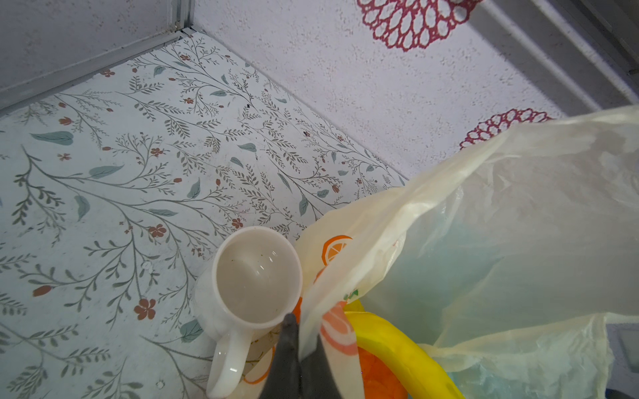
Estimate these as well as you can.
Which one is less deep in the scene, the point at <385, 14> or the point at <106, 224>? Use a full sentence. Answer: Of the two, the point at <385, 14> and the point at <106, 224>, the one nearest the camera is the point at <106, 224>.
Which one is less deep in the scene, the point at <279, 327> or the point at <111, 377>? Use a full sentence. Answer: Of the two, the point at <279, 327> and the point at <111, 377>, the one nearest the camera is the point at <111, 377>.
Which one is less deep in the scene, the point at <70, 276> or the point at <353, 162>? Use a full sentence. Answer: Of the two, the point at <70, 276> and the point at <353, 162>, the one nearest the camera is the point at <70, 276>.
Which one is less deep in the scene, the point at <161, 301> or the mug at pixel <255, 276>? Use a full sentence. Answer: Of the two, the point at <161, 301> and the mug at pixel <255, 276>, the one nearest the camera is the point at <161, 301>.
